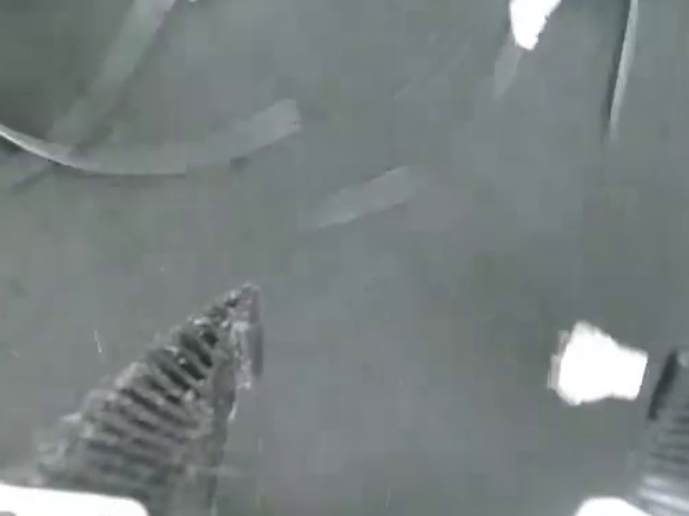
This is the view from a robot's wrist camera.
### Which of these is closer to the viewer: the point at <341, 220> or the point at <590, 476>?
The point at <341, 220>.

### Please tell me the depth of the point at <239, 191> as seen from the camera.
25.5 cm.

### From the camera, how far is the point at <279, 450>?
29.2 cm.

